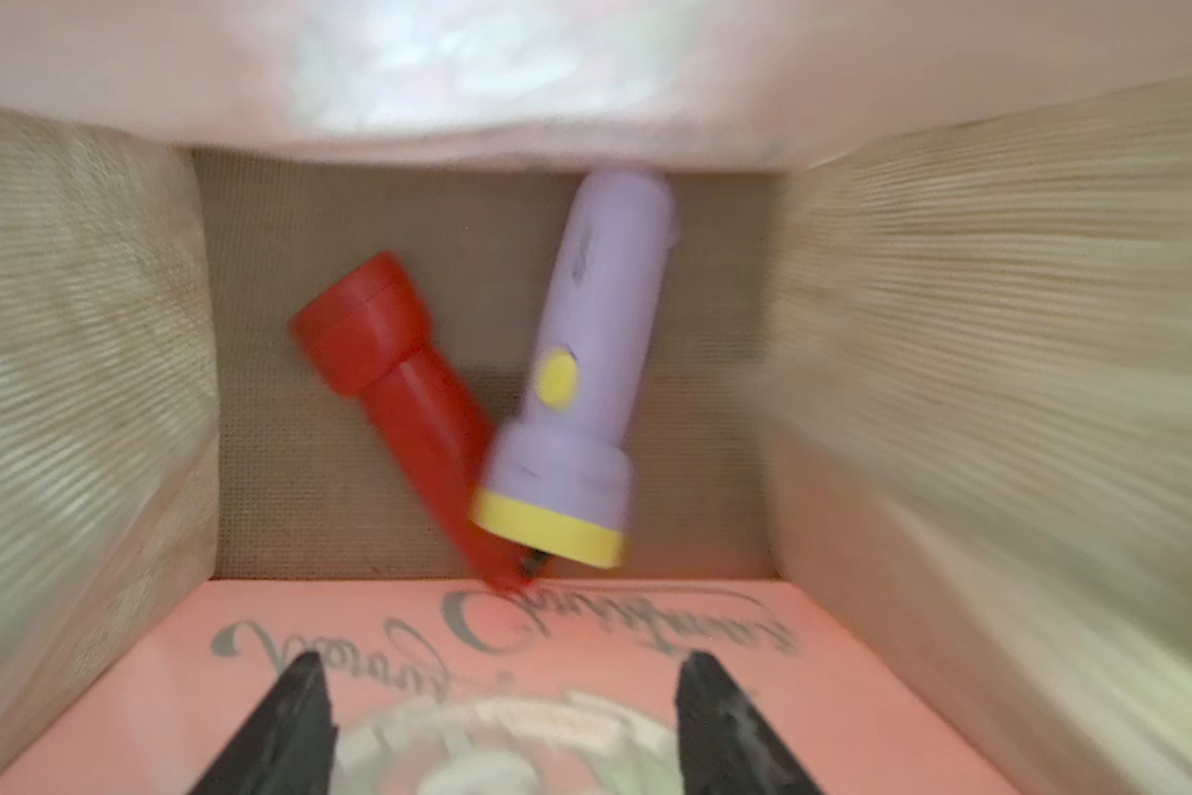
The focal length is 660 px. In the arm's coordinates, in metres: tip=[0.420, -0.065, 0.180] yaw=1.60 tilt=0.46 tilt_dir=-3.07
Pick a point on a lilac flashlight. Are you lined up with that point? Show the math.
Lilac flashlight: pixel (555, 488)
Where the gripper would land: (508, 464)
Error right in the image ≈ 0.014 m
Error up in the image ≈ -0.005 m
Image right, in the arm's axes = (cos(yaw), sin(yaw)) = (cos(1.60), sin(1.60)) = (-0.029, 1.000)
Image up, in the arm's axes = (-sin(yaw), cos(yaw)) = (-1.000, -0.029)
Move = error right × image right + error up × image up = 0.014 × (-0.029, 1.000) + (-0.005) × (-1.000, -0.029) = (0.005, 0.014) m
Goal = tip + move = (0.420, -0.065) + (0.005, 0.014) = (0.425, -0.051) m
Distance to move = √(0.005² + 0.014²) = 0.015 m
Lined up (within 0.02 m)? 0.015 < 0.02, so yes
